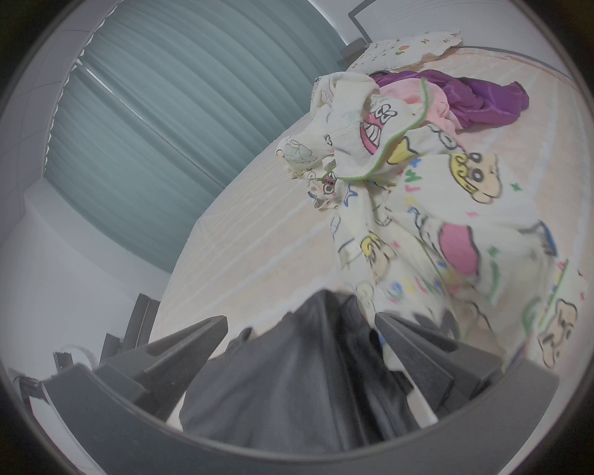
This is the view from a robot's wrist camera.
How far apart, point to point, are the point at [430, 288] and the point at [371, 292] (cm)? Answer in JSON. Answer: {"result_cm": 4.7}
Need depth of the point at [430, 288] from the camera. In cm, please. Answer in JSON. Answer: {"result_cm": 7.0}
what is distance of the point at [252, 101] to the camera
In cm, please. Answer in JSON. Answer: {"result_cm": 101.9}
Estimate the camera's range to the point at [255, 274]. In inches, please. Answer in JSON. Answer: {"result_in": 10.1}
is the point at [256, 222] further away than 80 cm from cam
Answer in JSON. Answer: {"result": false}
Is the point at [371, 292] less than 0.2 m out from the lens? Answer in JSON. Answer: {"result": true}
